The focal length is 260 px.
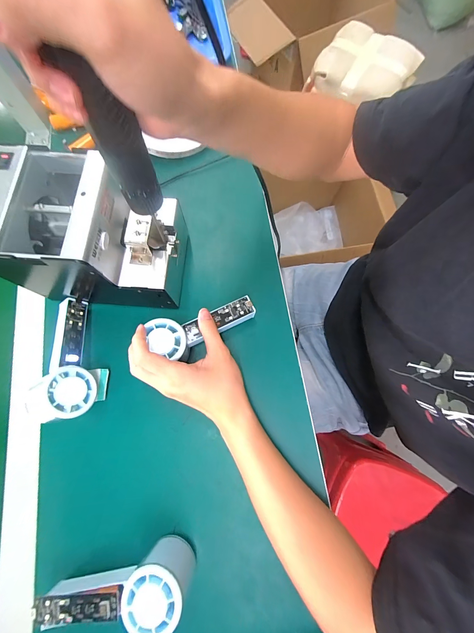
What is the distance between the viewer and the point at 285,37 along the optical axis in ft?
3.462

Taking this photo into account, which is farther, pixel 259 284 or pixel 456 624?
pixel 259 284

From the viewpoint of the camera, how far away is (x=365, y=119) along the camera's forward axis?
0.274 metres

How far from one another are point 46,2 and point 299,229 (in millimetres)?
1103

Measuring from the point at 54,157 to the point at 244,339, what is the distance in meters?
0.297

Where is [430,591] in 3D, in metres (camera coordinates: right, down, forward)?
(0.147, 0.209, 0.195)

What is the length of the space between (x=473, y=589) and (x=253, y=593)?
214 mm

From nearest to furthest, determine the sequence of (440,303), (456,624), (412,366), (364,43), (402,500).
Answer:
(456,624)
(440,303)
(412,366)
(402,500)
(364,43)

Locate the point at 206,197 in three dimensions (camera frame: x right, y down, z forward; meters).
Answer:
(-0.048, -0.186, 0.401)

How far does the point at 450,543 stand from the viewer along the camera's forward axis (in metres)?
0.199

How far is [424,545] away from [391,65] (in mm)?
1258

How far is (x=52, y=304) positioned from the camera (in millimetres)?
359

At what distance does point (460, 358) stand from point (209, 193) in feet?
1.224

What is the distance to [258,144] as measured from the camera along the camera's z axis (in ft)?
0.775

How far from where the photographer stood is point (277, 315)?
0.378 metres

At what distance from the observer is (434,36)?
1.515 meters

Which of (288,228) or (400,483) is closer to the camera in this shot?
(400,483)

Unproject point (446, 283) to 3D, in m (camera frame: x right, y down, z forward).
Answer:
(0.207, -0.032, 0.254)

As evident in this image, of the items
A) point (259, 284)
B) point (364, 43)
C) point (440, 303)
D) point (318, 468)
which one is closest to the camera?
point (440, 303)

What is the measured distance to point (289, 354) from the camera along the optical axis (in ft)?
1.212

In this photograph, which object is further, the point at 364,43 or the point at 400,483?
the point at 364,43

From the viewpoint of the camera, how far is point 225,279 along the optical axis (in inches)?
15.65

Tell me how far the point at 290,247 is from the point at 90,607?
3.603ft
